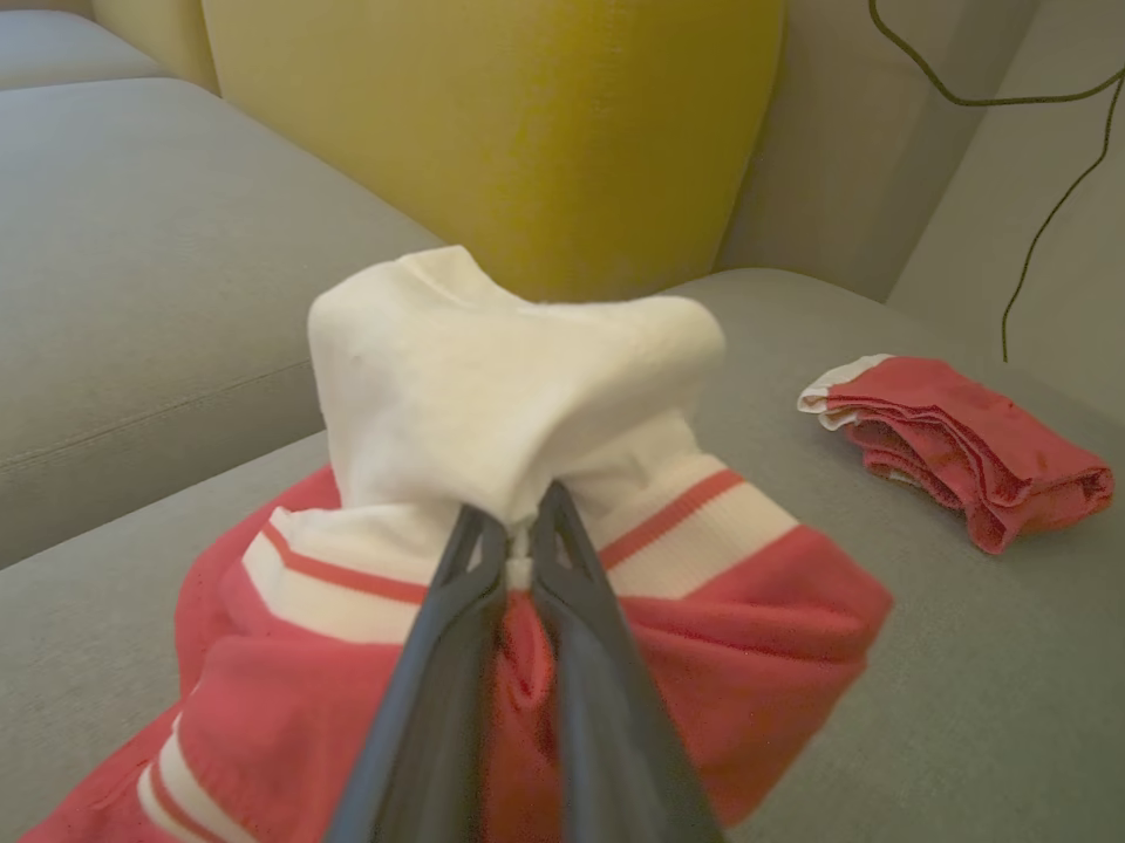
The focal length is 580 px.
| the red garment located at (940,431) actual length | 15 cm. |
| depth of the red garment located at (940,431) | 34 cm. |
